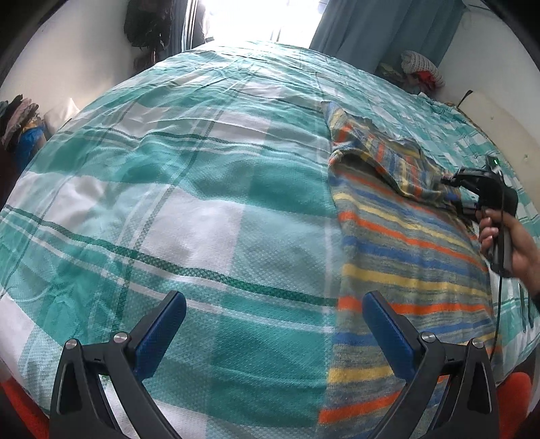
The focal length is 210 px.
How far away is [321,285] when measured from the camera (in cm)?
15.0

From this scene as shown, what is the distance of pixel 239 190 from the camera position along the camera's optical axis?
7.57 inches

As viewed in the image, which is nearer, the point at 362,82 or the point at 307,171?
the point at 307,171

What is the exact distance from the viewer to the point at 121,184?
171 millimetres

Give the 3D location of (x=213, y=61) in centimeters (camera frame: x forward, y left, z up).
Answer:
(43.4, 17.4, 49.4)

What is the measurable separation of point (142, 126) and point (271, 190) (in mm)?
220

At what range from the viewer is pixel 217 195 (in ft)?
0.608

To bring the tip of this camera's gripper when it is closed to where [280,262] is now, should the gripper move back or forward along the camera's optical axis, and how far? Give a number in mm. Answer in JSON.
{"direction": "forward", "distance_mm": 25}

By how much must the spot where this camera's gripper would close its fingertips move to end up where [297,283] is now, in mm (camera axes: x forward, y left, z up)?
(18, -18, -3)

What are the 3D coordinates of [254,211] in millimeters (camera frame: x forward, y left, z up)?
(181, 16, 18)

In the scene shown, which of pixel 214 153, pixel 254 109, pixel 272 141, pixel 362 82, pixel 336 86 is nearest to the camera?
pixel 214 153

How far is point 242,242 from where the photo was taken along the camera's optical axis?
0.522 feet

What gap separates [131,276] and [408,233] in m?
0.275

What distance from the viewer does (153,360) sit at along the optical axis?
0.064 m

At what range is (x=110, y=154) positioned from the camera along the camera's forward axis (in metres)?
0.191

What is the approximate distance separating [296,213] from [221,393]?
15.6 centimetres

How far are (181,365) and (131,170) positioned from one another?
198 mm

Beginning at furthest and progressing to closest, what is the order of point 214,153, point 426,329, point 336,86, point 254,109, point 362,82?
1. point 362,82
2. point 336,86
3. point 254,109
4. point 214,153
5. point 426,329

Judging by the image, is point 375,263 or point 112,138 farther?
point 112,138

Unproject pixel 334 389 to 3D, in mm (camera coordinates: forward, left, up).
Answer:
(100, -39, -99)

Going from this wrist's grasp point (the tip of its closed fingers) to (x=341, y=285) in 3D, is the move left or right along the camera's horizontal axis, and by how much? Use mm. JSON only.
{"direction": "right", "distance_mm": 53}

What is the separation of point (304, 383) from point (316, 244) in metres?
0.109

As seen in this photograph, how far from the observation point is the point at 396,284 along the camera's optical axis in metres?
0.160

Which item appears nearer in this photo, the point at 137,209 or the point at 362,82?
the point at 137,209

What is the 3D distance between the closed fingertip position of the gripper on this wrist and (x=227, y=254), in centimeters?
4.3

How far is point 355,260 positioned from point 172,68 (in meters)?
0.602

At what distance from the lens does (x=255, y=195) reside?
0.632ft
